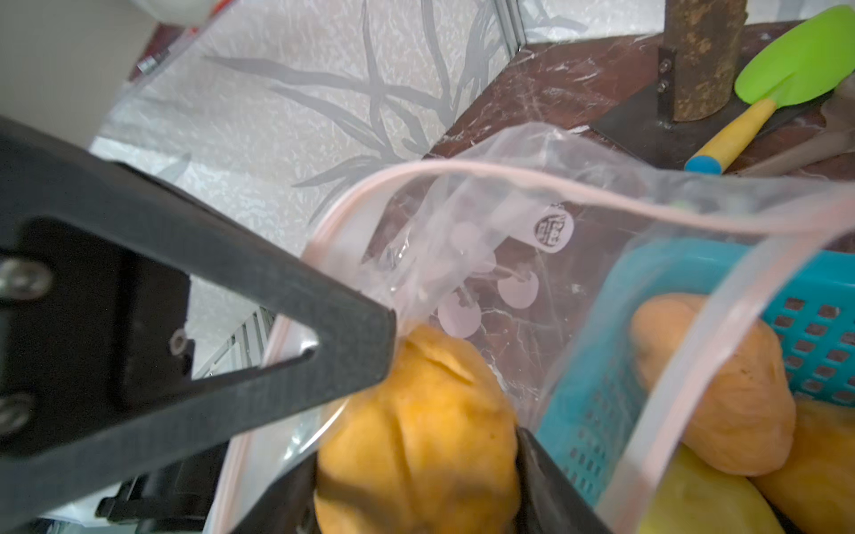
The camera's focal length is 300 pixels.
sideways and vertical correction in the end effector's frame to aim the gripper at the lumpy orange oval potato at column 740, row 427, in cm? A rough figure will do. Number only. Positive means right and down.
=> 15, 3
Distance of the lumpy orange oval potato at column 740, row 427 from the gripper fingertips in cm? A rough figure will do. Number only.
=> 15
